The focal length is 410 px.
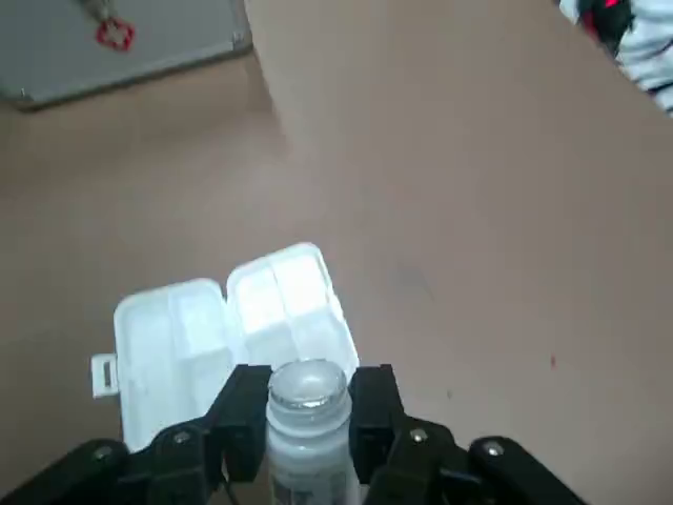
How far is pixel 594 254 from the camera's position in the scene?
1.042 ft

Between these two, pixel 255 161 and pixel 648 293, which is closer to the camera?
pixel 648 293

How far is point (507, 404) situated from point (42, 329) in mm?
345

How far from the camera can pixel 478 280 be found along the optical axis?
0.312 m

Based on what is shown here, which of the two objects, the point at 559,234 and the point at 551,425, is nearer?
the point at 551,425

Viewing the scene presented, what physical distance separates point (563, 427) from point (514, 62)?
0.347 m

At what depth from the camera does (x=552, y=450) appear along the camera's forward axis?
10.19 inches

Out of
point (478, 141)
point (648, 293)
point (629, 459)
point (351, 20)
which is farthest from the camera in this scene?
point (351, 20)

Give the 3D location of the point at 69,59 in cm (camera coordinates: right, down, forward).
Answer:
(-25.2, -18.5, 37.7)

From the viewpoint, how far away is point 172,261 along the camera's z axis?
0.330 meters

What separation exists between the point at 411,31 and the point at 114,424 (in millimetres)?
461

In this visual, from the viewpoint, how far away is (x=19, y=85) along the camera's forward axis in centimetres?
38.2

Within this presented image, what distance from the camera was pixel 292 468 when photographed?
119mm

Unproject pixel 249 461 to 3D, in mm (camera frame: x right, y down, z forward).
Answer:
(-25, 57, 112)

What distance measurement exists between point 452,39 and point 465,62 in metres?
0.037

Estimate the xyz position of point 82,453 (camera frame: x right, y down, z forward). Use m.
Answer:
(-0.058, 0.045, 0.092)

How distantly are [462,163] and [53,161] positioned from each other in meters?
0.380

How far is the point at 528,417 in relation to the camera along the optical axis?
10.56 inches

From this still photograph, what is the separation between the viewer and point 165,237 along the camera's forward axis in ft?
1.117

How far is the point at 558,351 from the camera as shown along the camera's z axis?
286 millimetres

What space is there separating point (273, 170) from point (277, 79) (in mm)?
117

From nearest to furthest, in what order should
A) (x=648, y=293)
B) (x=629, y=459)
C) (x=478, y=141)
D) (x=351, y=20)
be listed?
(x=629, y=459), (x=648, y=293), (x=478, y=141), (x=351, y=20)

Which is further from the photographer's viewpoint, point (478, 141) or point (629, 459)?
point (478, 141)
